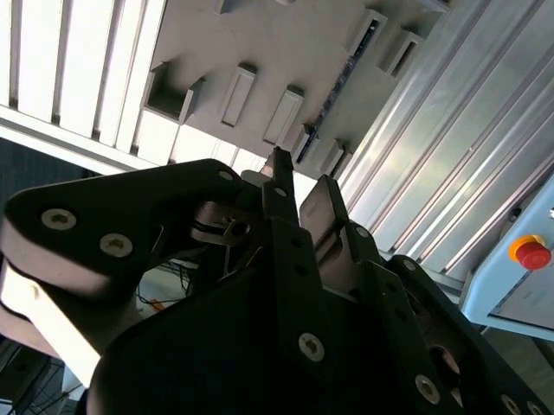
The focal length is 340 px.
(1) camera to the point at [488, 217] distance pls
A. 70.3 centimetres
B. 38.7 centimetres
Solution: B. 38.7 centimetres
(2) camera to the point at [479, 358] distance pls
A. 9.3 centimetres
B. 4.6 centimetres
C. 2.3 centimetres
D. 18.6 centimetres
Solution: A. 9.3 centimetres
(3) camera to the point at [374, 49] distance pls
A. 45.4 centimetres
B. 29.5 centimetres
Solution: B. 29.5 centimetres
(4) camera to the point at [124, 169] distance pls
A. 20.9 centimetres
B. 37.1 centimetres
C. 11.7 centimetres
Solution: B. 37.1 centimetres
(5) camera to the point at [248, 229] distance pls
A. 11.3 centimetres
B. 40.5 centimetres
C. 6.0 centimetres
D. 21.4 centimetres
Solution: A. 11.3 centimetres
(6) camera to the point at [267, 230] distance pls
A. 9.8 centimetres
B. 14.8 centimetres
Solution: A. 9.8 centimetres
